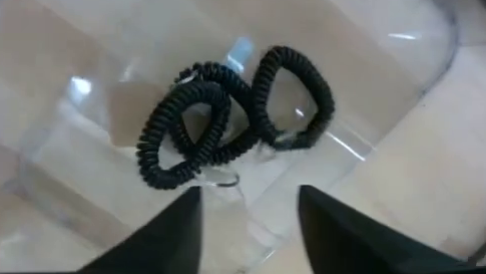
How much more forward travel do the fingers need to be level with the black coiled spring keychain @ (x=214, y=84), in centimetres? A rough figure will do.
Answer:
6
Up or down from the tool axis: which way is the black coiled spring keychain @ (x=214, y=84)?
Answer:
up
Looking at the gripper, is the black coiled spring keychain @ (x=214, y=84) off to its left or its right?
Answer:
left
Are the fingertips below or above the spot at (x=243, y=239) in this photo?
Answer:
above
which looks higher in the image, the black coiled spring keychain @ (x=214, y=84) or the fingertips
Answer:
the black coiled spring keychain @ (x=214, y=84)
